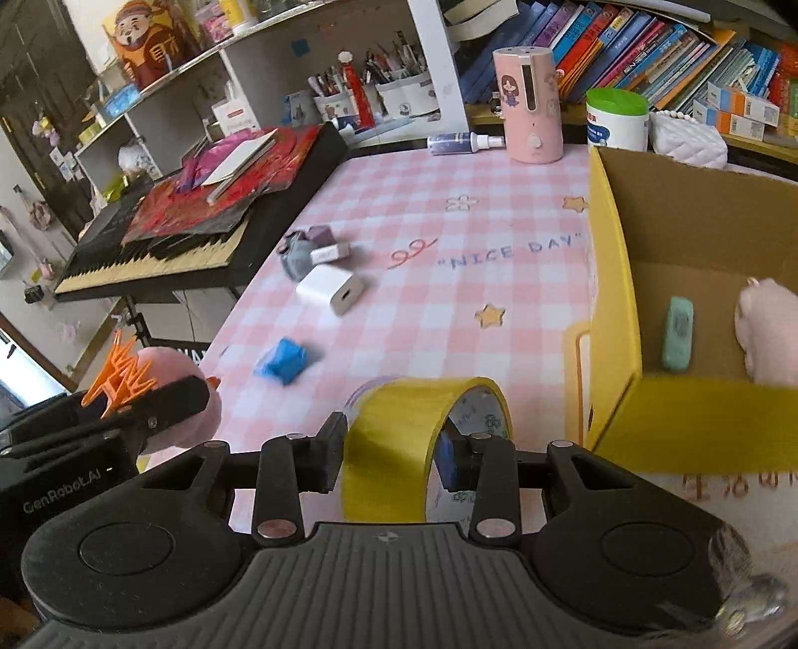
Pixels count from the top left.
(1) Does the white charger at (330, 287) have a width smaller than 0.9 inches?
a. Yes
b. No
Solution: b
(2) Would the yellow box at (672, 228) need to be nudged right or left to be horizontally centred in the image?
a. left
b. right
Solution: a
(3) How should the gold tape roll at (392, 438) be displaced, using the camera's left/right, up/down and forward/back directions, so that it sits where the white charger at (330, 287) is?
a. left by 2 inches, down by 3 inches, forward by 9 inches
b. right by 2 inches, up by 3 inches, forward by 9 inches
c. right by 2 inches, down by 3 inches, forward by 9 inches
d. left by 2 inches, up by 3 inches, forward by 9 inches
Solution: d
